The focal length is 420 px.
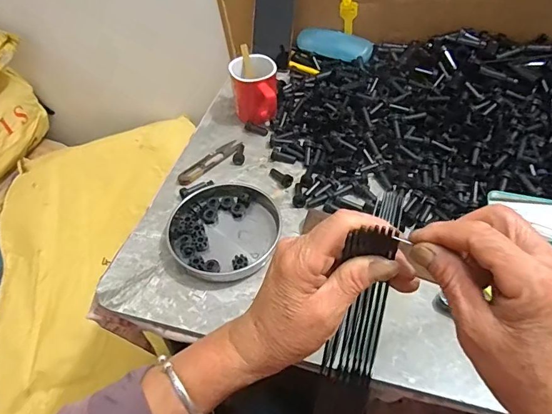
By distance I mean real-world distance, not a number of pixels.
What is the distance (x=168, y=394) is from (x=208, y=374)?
29mm

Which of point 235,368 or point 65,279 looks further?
point 65,279

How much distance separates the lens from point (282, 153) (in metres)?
0.640

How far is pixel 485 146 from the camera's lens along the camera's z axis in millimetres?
605

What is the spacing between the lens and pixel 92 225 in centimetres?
100.3

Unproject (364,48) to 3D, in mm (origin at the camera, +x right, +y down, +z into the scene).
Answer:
(166, -299, 761)

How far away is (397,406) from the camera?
3.798ft

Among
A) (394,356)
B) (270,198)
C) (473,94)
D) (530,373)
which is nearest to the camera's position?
(530,373)

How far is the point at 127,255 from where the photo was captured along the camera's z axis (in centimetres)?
54.3

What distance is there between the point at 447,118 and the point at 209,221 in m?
0.398

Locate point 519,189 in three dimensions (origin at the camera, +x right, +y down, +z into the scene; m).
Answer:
(0.316, -0.024, 0.543)

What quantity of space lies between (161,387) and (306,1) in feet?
2.398

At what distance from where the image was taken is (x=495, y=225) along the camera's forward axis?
24.6 cm

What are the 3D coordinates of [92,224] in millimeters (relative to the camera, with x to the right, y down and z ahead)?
(-438, 37, 1003)

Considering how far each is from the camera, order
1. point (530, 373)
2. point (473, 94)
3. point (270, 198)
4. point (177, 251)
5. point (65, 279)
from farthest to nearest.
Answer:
point (65, 279) → point (473, 94) → point (270, 198) → point (177, 251) → point (530, 373)

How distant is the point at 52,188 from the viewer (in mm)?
1021

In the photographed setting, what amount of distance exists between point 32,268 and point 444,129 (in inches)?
36.25

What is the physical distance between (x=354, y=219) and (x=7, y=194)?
3.461ft

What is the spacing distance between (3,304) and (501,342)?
105.3 cm

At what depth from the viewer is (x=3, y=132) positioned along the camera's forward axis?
108.3cm

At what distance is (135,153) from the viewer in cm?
102.9

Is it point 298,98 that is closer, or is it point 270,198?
point 270,198
